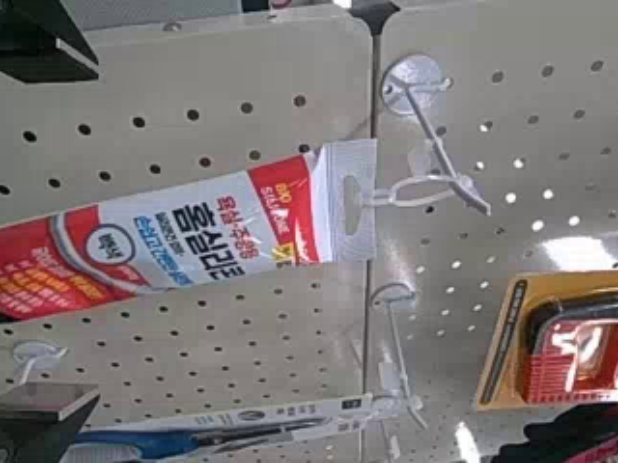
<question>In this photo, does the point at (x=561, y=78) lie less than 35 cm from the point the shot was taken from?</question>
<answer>Yep.</answer>
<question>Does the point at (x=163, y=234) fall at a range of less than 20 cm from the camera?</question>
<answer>Yep.</answer>
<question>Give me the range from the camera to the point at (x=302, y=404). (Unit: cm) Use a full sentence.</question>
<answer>The distance between the lens and the point at (x=302, y=404) is 25.0 cm.</answer>
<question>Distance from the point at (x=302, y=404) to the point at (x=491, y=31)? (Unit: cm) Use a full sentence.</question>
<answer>The distance from the point at (x=491, y=31) to the point at (x=302, y=404) is 23.3 cm.</answer>
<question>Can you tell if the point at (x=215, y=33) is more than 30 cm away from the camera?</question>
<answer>Nope.</answer>
